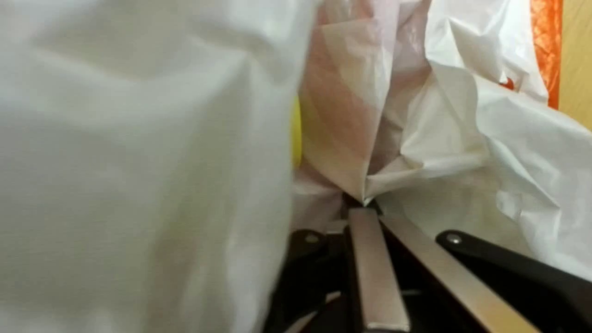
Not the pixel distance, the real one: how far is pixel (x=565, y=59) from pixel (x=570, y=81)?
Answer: 1.4 cm
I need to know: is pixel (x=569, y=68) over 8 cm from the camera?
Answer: Yes
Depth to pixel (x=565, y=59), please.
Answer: 19.8 cm
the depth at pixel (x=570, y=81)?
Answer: 20.2 cm
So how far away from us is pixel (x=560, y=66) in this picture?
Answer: 19.7 cm
